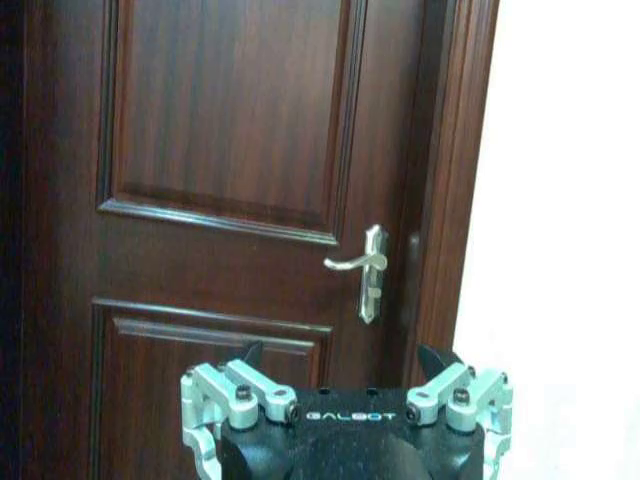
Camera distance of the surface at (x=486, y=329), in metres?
0.585 m
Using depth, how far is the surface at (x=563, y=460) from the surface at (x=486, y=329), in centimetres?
27.0 cm
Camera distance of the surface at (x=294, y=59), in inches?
23.6 in
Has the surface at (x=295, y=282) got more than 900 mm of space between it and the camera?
no
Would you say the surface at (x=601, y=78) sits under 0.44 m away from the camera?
no
